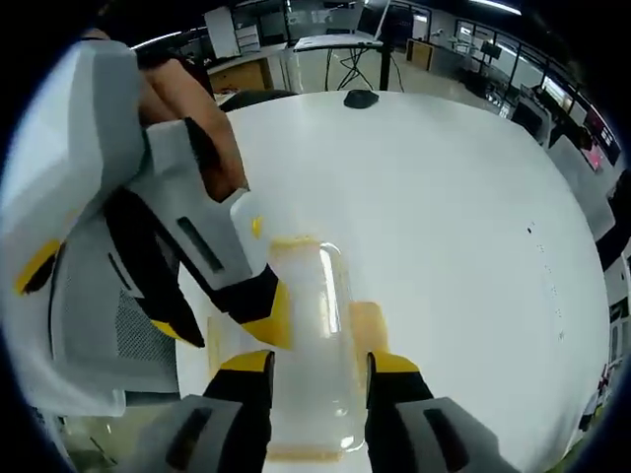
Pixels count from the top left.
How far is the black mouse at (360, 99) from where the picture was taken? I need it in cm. Its depth is about 37.9 cm.
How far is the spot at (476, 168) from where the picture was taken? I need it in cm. Its depth is about 29.3 cm.
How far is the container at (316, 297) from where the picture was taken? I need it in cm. Its depth is about 22.1 cm.
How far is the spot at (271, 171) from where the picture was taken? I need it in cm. Its depth is about 30.8 cm.
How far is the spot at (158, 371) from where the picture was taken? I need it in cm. Its depth is about 17.5 cm.
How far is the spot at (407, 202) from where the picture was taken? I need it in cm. Its depth is about 26.5 cm.
